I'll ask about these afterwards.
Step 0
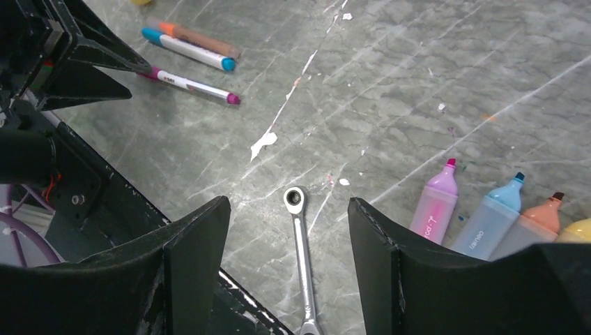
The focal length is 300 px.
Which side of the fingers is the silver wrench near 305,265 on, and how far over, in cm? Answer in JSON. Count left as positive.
{"left_cm": -0.9}
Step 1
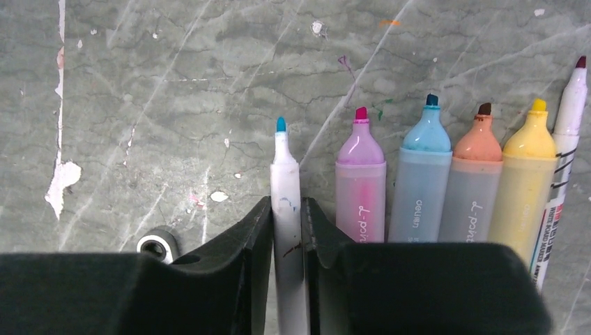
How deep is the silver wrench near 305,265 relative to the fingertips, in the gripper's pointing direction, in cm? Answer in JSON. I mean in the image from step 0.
{"answer_cm": 1.9}
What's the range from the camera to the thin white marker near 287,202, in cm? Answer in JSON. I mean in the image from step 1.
{"answer_cm": 13.8}
